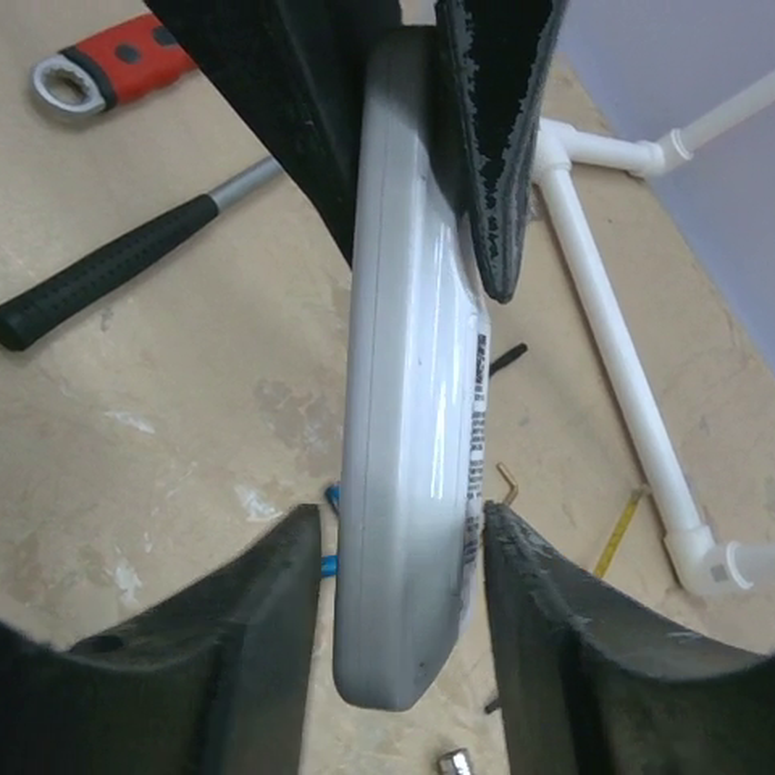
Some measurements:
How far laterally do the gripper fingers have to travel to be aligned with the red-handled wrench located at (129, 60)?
Left: 0.142 metres.
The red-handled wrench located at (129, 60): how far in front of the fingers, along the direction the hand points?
About 0.288 metres.
